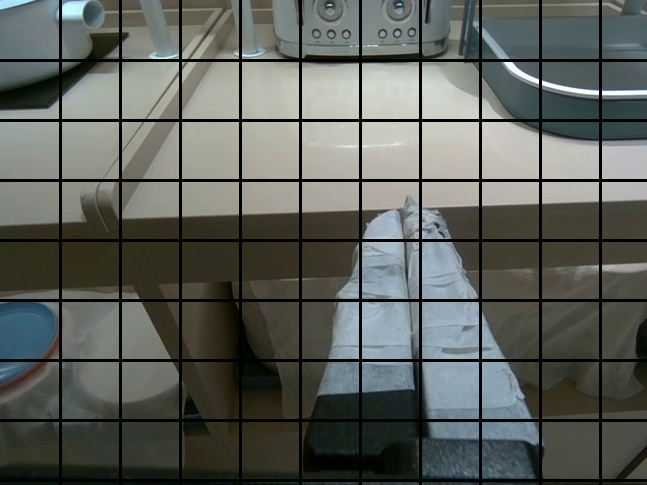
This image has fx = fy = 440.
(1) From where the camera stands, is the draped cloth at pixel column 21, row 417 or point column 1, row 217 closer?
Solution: Point column 1, row 217
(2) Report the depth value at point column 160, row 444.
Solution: 78 cm
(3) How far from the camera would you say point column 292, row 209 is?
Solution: 43 cm
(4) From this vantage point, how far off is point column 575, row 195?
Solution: 42 cm
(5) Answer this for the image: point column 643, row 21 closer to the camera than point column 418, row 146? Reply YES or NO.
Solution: NO
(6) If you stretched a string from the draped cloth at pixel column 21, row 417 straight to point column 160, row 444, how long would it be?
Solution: 23 cm
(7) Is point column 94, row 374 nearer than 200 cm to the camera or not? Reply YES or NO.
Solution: YES
